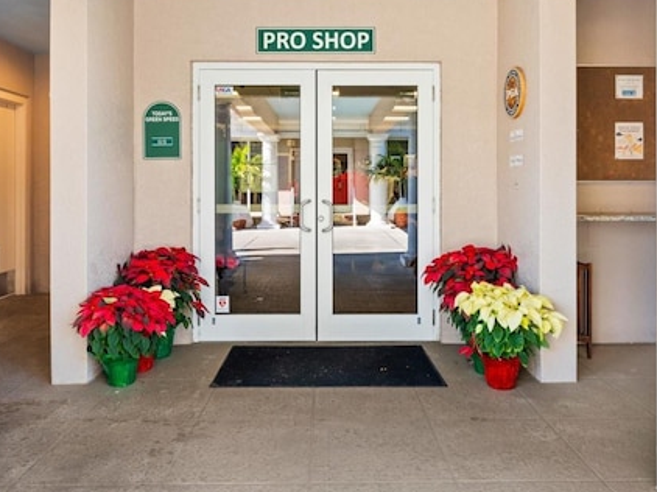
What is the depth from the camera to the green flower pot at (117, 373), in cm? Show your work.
Opposite edges: (102, 372), (137, 372)
Physical size across the view ≈ 22.4 cm
Size in the image = 137 − 102 = 35 px
Focal length ≈ 560 px
Distance from the camera = focal length × physical size / size in the image = 560 × 22.4 / 35 = 358.4 cm
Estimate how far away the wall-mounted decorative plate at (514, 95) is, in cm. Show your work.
Opposite edges: (514, 66), (514, 119)
Physical size across the view ≈ 37.2 cm
Size in the image = 119 − 66 = 53 px
Distance from the camera = focal length × physical size / size in the image = 560 × 37.2 / 53 = 393.1 cm
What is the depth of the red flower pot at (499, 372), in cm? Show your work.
Opposite edges: (483, 369), (521, 369)
Physical size across the view ≈ 23.6 cm
Size in the image = 521 − 483 = 38 px
Distance from the camera = focal length × physical size / size in the image = 560 × 23.6 / 38 = 347.8 cm
